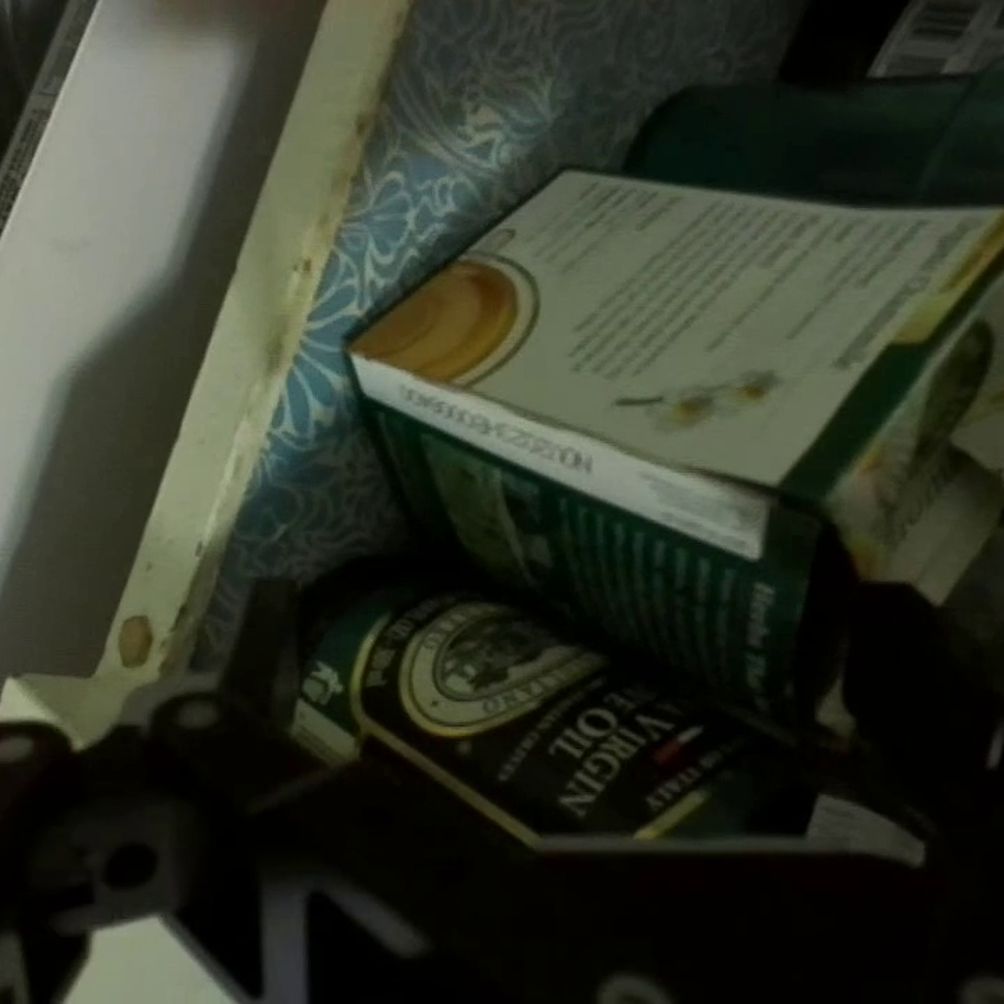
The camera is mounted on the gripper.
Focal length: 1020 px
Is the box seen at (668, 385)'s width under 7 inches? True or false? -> True
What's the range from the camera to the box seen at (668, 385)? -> 6.9 inches
